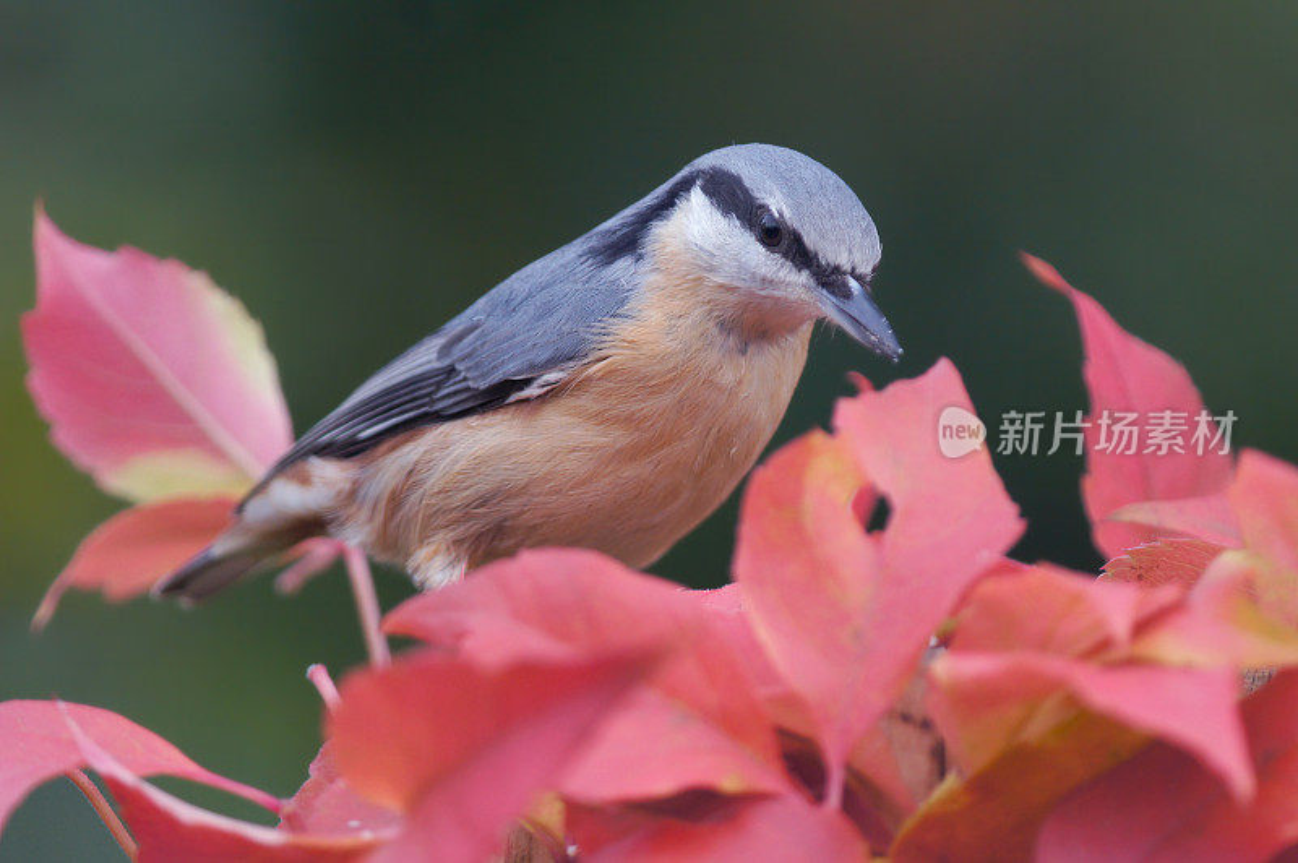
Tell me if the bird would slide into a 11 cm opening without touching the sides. yep
